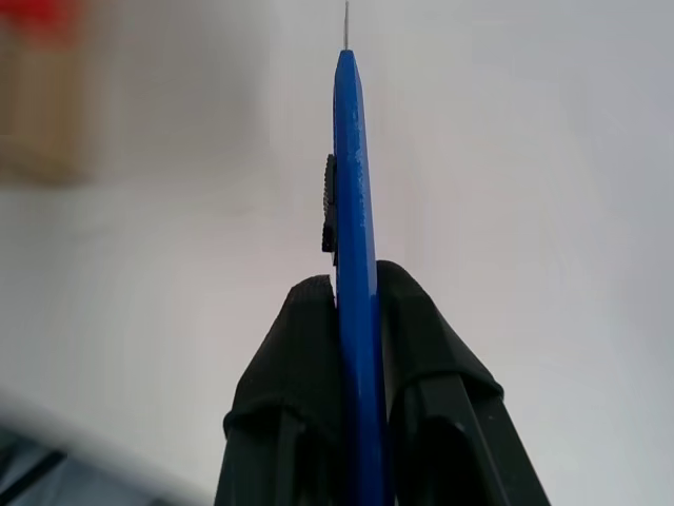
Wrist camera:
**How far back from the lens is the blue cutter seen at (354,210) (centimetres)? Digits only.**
8.4

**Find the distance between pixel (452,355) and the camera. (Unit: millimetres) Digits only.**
63

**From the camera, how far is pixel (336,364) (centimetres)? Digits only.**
6.6

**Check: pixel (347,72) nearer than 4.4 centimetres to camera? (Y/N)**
N

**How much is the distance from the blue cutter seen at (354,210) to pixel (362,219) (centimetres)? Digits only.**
0.3

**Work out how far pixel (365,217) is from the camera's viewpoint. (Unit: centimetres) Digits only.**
8.4

